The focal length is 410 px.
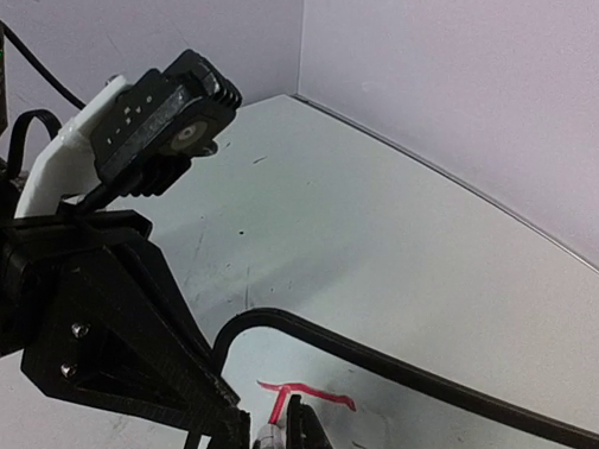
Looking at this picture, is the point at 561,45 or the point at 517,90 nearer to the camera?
the point at 561,45

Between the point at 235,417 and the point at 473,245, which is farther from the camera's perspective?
the point at 473,245

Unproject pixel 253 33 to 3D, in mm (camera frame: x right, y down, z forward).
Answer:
(-76, -331, 655)

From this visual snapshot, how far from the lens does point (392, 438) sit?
0.386ft

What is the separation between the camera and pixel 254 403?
13.5 centimetres

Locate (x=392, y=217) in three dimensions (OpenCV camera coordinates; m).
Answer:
(0.114, -0.008, 0.494)

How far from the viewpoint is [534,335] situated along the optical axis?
367 millimetres

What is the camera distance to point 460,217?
1.657 ft

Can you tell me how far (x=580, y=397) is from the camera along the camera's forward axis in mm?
310

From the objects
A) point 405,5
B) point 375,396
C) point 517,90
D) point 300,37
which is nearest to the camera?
point 375,396

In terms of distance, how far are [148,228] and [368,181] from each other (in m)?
0.400

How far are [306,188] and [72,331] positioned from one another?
0.417m

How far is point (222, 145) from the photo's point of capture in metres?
0.595

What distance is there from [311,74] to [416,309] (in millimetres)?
532

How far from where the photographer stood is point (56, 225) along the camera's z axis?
140 millimetres

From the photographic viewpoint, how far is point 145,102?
4.81 inches

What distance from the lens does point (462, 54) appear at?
0.517 meters

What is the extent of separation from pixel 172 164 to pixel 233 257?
282 mm

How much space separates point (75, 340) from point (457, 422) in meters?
0.134

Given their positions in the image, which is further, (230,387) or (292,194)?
(292,194)

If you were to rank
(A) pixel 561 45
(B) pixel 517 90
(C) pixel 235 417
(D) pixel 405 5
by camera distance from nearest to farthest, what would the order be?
(C) pixel 235 417, (A) pixel 561 45, (B) pixel 517 90, (D) pixel 405 5

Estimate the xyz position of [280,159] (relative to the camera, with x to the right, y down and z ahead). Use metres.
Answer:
(-0.027, -0.092, 0.577)

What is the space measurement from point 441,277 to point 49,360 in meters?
0.384
